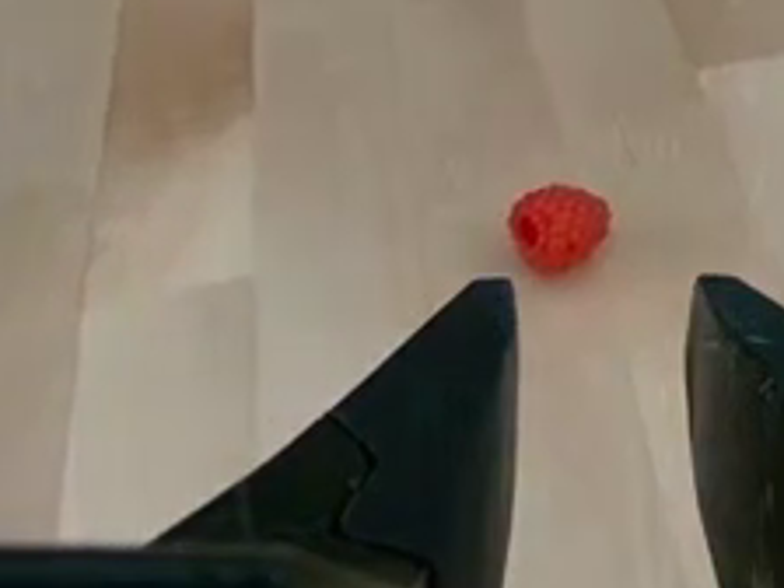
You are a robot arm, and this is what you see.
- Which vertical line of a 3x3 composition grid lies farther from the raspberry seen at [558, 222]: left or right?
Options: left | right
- left
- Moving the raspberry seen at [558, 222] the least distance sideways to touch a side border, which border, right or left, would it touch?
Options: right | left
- right
